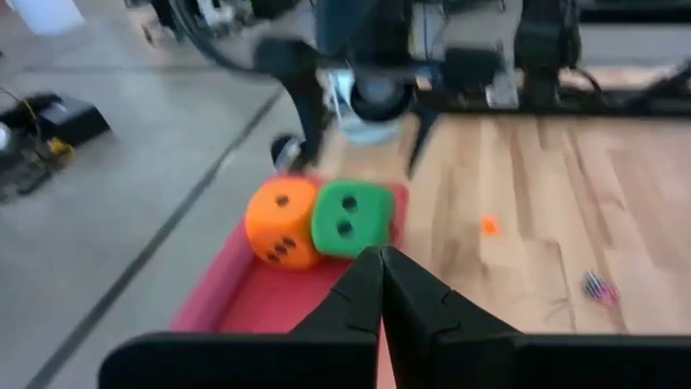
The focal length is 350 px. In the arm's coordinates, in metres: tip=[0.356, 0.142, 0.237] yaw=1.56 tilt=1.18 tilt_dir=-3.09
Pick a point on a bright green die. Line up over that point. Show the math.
Bright green die: pixel (356, 204)
Spot straight below the gripper: below the image
Offset right in the image ≈ -0.028 m
Offset up in the image ≈ 0.208 m
Image right, in the arm's axes = (cos(yaw), sin(yaw)) = (cos(1.56), sin(1.56)) = (0.011, 1.000)
Image up, in the arm's axes = (-sin(yaw), cos(yaw)) = (-1.000, 0.011)
Move = offset right · image right + offset up · image up = -0.028 · (0.011, 1.000) + 0.208 · (-1.000, 0.011) = (-0.208, -0.026) m
Target = tip + move = (0.356, 0.142) + (-0.208, -0.026) = (0.148, 0.116) m
Length of the move = √((-0.208)² + (-0.026)²) = 0.210 m
Lined up to begin with (within 0.02 m)? 0.210 ≥ 0.02, so no
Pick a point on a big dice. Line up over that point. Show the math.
Big dice: pixel (282, 204)
Spot straight below the gripper: below the image
Offset right in the image ≈ -0.114 m
Offset up in the image ≈ 0.225 m
Image right, in the arm's axes = (cos(yaw), sin(yaw)) = (cos(1.56), sin(1.56)) = (0.011, 1.000)
Image up, in the arm's axes = (-sin(yaw), cos(yaw)) = (-1.000, 0.011)
Move = offset right · image right + offset up · image up = -0.114 · (0.011, 1.000) + 0.225 · (-1.000, 0.011) = (-0.226, -0.112) m
Target = tip + move = (0.356, 0.142) + (-0.226, -0.112) = (0.130, 0.030) m
Length of the move = √((-0.226)² + (-0.112)²) = 0.252 m
Lined up to begin with (within 0.02 m)? 0.252 ≥ 0.02, so no
